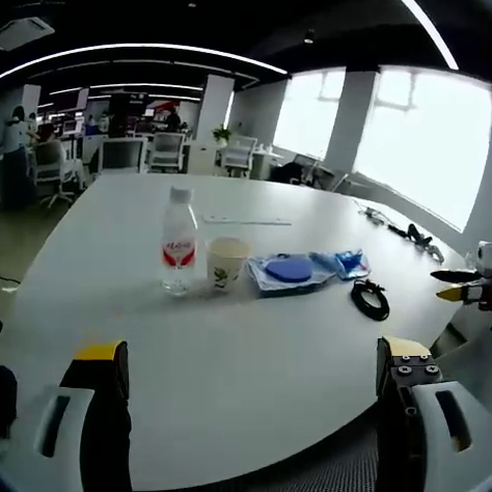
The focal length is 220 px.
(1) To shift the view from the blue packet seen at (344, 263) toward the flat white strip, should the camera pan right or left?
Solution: left
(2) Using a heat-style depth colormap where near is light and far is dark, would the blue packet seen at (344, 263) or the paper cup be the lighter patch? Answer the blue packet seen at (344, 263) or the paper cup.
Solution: the paper cup
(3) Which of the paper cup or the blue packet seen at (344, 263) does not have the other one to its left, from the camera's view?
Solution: the paper cup
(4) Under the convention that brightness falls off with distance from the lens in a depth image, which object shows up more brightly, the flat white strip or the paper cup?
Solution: the paper cup
